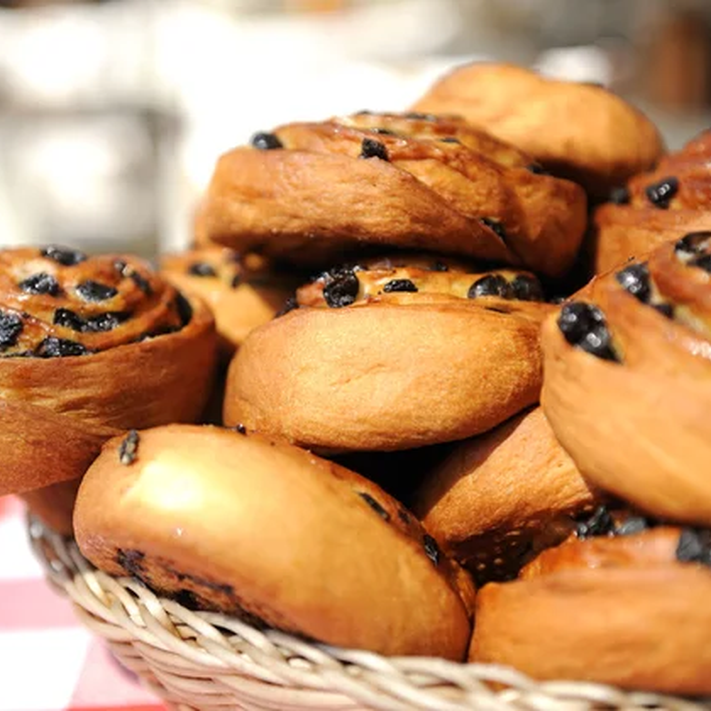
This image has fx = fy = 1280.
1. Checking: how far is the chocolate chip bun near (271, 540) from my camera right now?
0.29 m
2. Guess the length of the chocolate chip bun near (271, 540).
0.09 m
